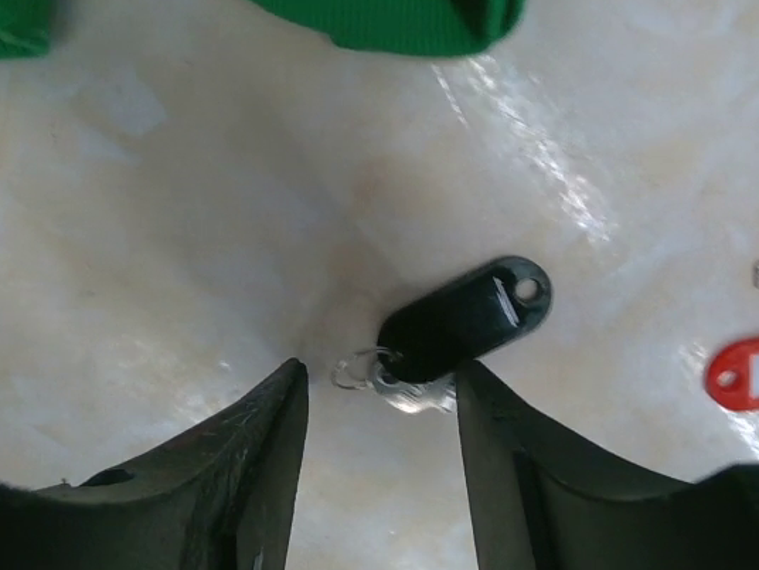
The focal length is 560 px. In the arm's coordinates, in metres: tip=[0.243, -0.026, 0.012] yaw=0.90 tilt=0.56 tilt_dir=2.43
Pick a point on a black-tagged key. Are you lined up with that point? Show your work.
Black-tagged key: at (499, 302)
Where the gripper would land: (385, 367)
Offset right in the image: about 0.029 m
Offset up in the image: about 0.018 m
Image right, in the arm's axes = (cos(yaw), sin(yaw)) = (cos(0.90), sin(0.90)) = (0.622, 0.783)
Image up, in the arm's axes = (-sin(yaw), cos(yaw)) = (-0.783, 0.622)
Move = offset right * image right + offset up * image up = 0.029 * (0.622, 0.783) + 0.018 * (-0.783, 0.622) = (0.004, 0.034) m
Target = tip + move = (0.243, -0.026) + (0.004, 0.034) = (0.247, 0.008) m
Length of the move = sqrt(0.004^2 + 0.034^2) = 0.034 m
Lined up (within 0.02 m)? 0.034 >= 0.02, so no
